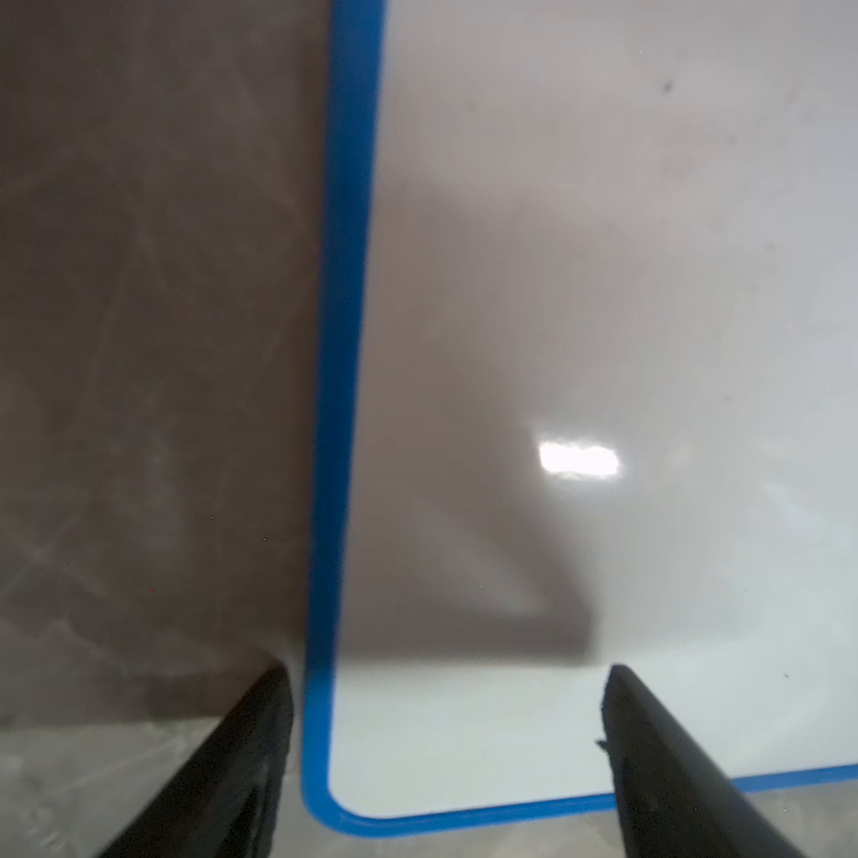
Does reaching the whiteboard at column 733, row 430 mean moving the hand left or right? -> Right
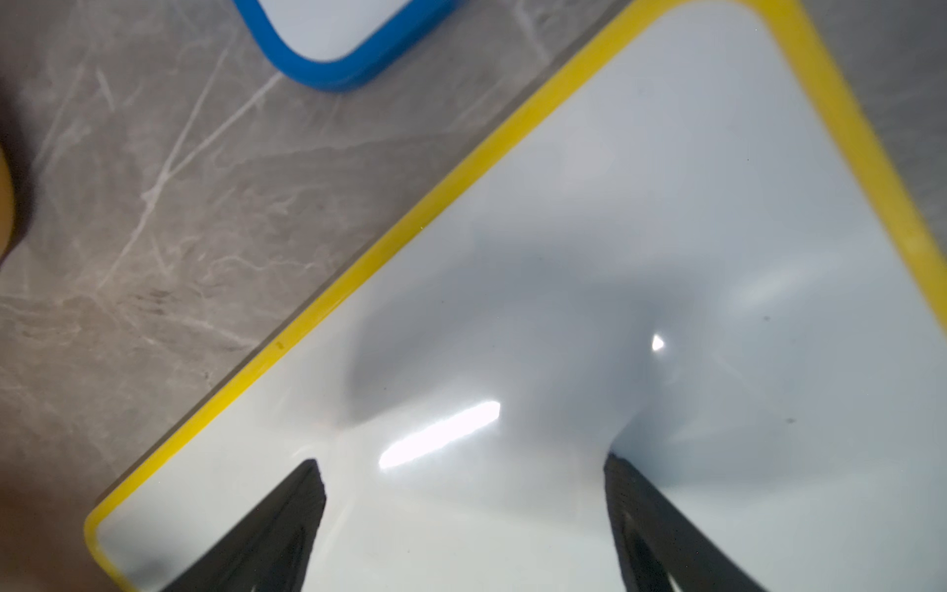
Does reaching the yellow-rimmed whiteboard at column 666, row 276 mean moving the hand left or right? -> Right
